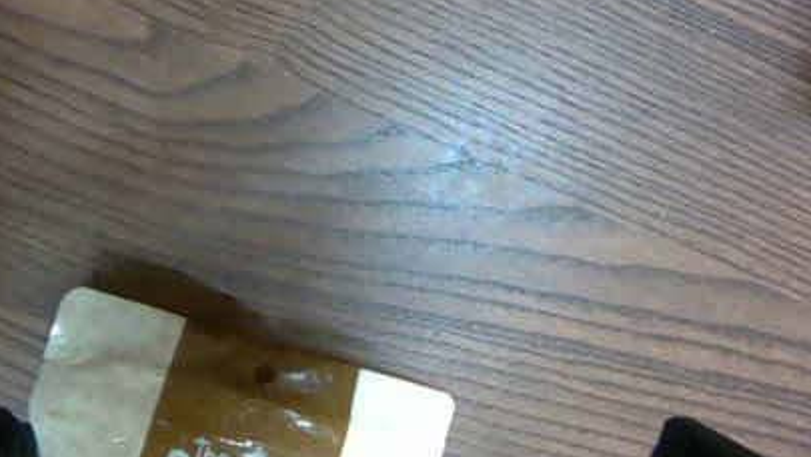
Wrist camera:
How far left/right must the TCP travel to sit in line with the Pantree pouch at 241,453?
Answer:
Left 3.2 centimeters.
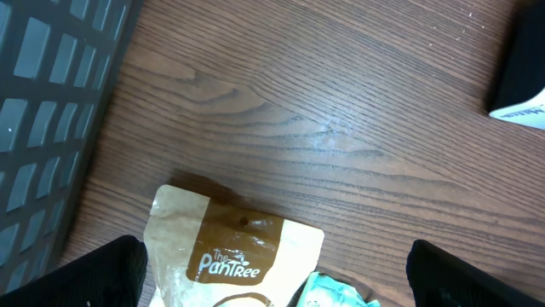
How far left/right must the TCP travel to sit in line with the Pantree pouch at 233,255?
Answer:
Left 3.2 centimeters.
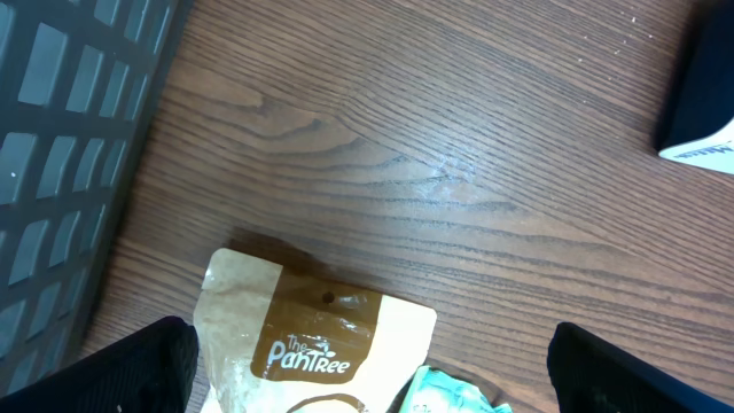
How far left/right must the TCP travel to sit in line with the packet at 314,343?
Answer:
Left 3.2 centimeters.
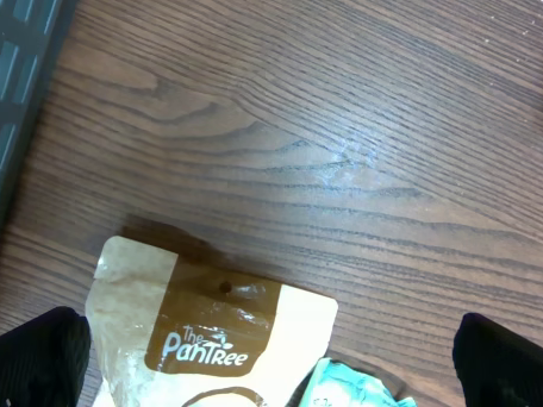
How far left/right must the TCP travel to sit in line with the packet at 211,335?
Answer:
Left 3.2 centimeters.
